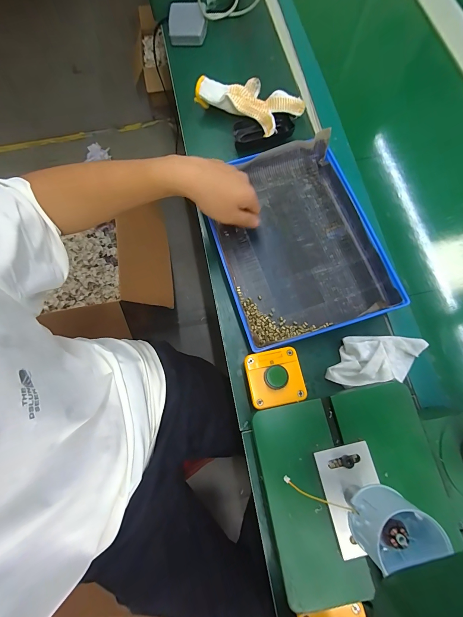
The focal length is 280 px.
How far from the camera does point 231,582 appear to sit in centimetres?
48.9

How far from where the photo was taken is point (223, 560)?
0.519 meters

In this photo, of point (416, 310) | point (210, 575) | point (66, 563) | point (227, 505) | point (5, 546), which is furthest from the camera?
point (227, 505)

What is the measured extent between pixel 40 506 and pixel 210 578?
39.5 cm

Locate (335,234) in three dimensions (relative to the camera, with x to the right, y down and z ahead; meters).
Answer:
(0.172, -0.122, 0.465)

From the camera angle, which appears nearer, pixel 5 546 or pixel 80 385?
pixel 5 546

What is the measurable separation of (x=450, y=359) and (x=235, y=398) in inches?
12.72

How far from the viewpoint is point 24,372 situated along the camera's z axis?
0.268 meters

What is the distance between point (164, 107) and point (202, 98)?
130.0 cm

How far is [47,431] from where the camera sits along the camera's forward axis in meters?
0.278

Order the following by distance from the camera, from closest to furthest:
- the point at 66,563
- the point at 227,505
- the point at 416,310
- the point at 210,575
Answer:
1. the point at 66,563
2. the point at 416,310
3. the point at 210,575
4. the point at 227,505

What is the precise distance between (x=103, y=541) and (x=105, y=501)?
6.4 centimetres

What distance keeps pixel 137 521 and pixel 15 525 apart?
0.254 metres

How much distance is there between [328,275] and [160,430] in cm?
38.9

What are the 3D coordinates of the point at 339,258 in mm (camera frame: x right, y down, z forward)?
(174, -80, 451)

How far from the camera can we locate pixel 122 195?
36.6cm

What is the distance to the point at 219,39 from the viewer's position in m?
0.642

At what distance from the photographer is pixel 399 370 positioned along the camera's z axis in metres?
0.401

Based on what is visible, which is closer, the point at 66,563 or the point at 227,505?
the point at 66,563

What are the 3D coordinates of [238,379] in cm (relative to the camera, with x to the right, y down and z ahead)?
(1.0, 10.4, 41.1)

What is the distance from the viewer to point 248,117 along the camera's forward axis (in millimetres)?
533

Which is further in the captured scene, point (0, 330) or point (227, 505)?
point (227, 505)

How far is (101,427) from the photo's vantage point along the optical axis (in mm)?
395
